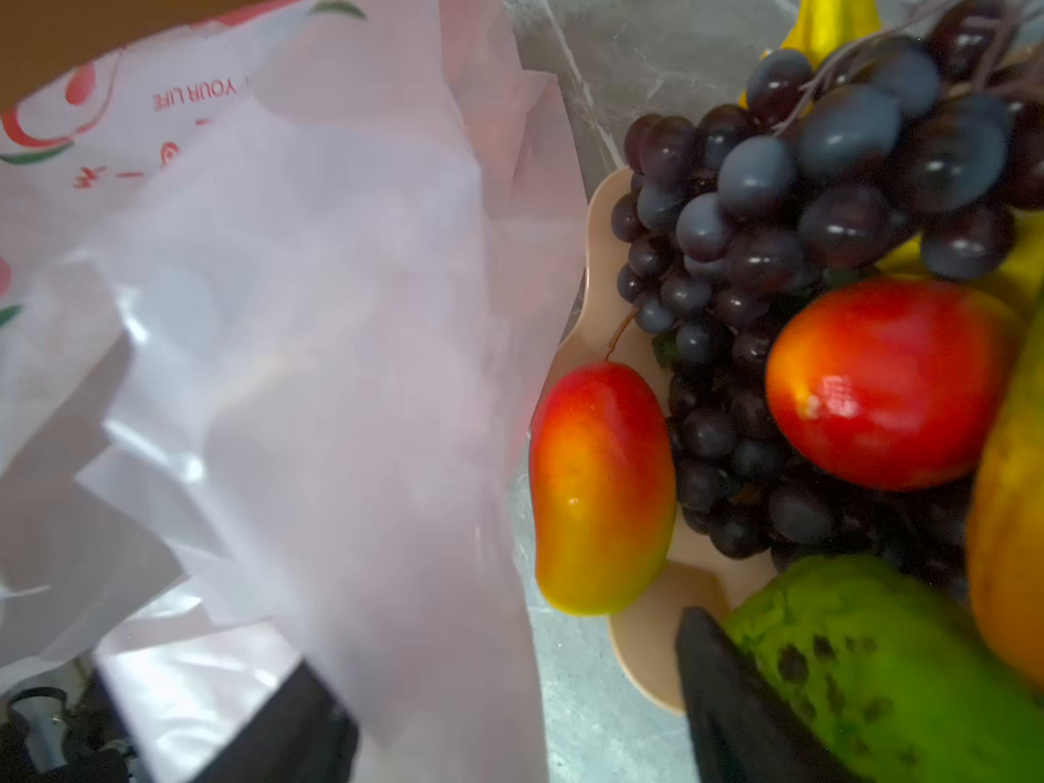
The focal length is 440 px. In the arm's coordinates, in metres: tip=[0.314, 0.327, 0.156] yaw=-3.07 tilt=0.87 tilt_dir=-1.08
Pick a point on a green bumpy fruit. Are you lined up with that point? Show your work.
Green bumpy fruit: pixel (867, 665)
Going straight down, the gripper lands at: (603, 603)
Error right in the picture ~ 0.064 m
Error up in the picture ~ -0.005 m
Picture right, in the arm's axes = (cos(yaw), sin(yaw)) = (cos(-3.07), sin(-3.07)) = (-0.997, -0.072)
Picture up, in the arm's axes = (-sin(yaw), cos(yaw)) = (0.072, -0.997)
Move = error right * picture right + error up * picture up = 0.064 * (-0.997, -0.072) + (-0.005) * (0.072, -0.997) = (-0.064, 0.000) m
Goal = tip + move = (0.314, 0.327) + (-0.064, 0.000) = (0.250, 0.327) m
Length of the move = sqrt((-0.064)**2 + 0.000**2) = 0.064 m
Lined up (within 0.02 m)? 0.064 >= 0.02, so no
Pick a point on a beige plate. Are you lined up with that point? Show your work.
Beige plate: pixel (650, 631)
Going straight down, the gripper lands at: (603, 603)
Error right in the picture ~ 0.008 m
Error up in the picture ~ -0.011 m
Picture right, in the arm's axes = (cos(yaw), sin(yaw)) = (cos(-3.07), sin(-3.07)) = (-0.997, -0.072)
Picture up, in the arm's axes = (-sin(yaw), cos(yaw)) = (0.072, -0.997)
Move = error right * picture right + error up * picture up = 0.008 * (-0.997, -0.072) + (-0.011) * (0.072, -0.997) = (-0.009, 0.010) m
Goal = tip + move = (0.314, 0.327) + (-0.009, 0.010) = (0.305, 0.337) m
Length of the move = sqrt((-0.009)**2 + 0.010**2) = 0.013 m
Lined up (within 0.02 m)? 0.013 < 0.02, so yes
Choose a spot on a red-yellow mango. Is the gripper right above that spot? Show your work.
Red-yellow mango: pixel (596, 489)
Going straight down, the gripper lands at: (603, 603)
Error right in the picture ~ 0.002 m
Error up in the picture ~ 0.032 m
Picture right, in the arm's axes = (cos(yaw), sin(yaw)) = (cos(-3.07), sin(-3.07)) = (-0.997, -0.072)
Picture up, in the arm's axes = (-sin(yaw), cos(yaw)) = (0.072, -0.997)
Move = error right * picture right + error up * picture up = 0.002 * (-0.997, -0.072) + 0.032 * (0.072, -0.997) = (0.000, -0.032) m
Goal = tip + move = (0.314, 0.327) + (0.000, -0.032) = (0.314, 0.295) m
Length of the move = sqrt(0.000**2 + (-0.032)**2) = 0.032 m
Lined up (within 0.02 m)? 0.032 >= 0.02, so no
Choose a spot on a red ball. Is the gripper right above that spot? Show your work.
Red ball: pixel (882, 387)
Going straight down, the gripper lands at: (603, 603)
Error right in the picture ~ 0.075 m
Error up in the picture ~ 0.049 m
Picture right, in the arm's axes = (cos(yaw), sin(yaw)) = (cos(-3.07), sin(-3.07)) = (-0.997, -0.072)
Picture up, in the arm's axes = (-sin(yaw), cos(yaw)) = (0.072, -0.997)
Move = error right * picture right + error up * picture up = 0.075 * (-0.997, -0.072) + 0.049 * (0.072, -0.997) = (-0.071, -0.054) m
Goal = tip + move = (0.314, 0.327) + (-0.071, -0.054) = (0.243, 0.273) m
Length of the move = sqrt((-0.071)**2 + (-0.054)**2) = 0.089 m
Lined up (within 0.02 m)? 0.089 >= 0.02, so no
